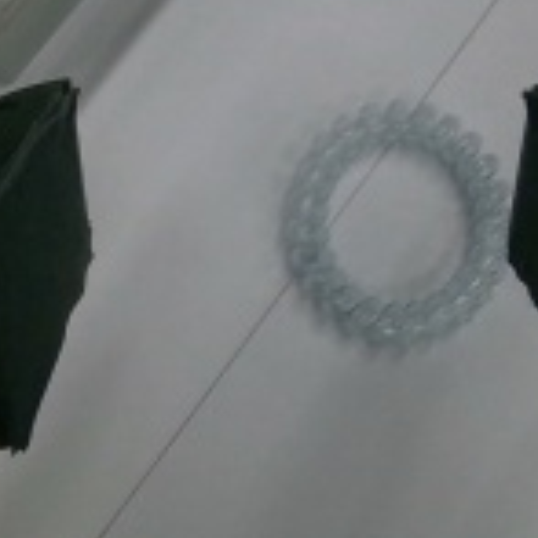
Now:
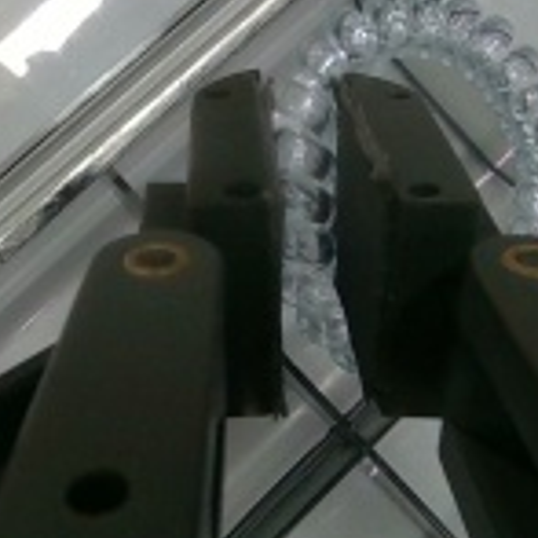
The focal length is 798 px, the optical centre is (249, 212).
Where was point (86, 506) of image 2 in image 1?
on the gripper
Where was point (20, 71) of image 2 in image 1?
out of view
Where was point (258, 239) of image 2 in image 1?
on the gripper
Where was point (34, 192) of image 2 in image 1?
out of view
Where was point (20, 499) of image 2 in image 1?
on the gripper
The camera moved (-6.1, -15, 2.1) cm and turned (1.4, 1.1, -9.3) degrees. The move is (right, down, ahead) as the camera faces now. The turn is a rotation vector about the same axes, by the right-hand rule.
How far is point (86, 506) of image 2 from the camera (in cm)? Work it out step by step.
Same point in image 1: it moves with the camera, so can't triangulate
Estimated depth ~ 5.7 cm
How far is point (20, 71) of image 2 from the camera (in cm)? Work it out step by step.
Same point in image 1: out of view, so can't triangulate
Estimated depth ~ 14.6 cm
